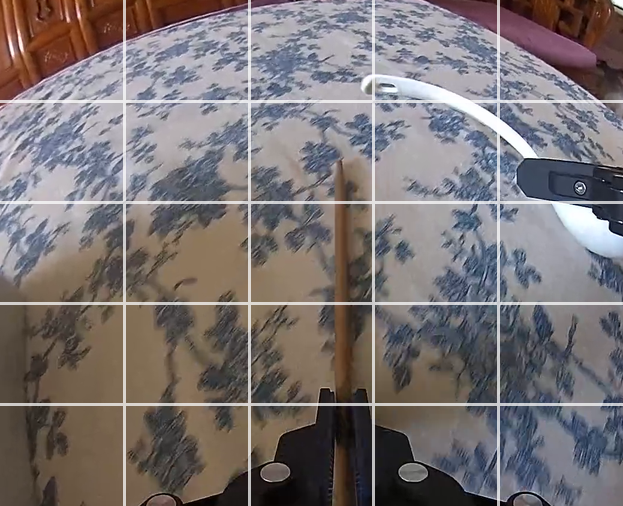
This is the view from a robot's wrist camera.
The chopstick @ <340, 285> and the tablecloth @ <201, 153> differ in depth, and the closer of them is the chopstick.
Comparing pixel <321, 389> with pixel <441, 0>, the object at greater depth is pixel <441, 0>.
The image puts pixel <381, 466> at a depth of 3.0 inches.
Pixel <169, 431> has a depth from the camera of 4.7 inches.
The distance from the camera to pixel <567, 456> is 3.9 inches.
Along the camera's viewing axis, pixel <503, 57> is 13.7 inches out.
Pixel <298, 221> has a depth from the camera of 7.2 inches.
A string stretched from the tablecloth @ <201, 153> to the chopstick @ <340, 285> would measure 5.4 inches.
